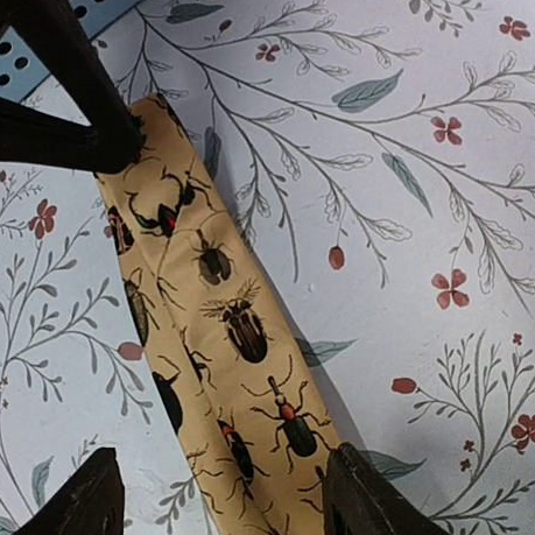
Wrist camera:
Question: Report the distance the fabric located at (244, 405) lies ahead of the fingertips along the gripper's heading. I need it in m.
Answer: 0.030

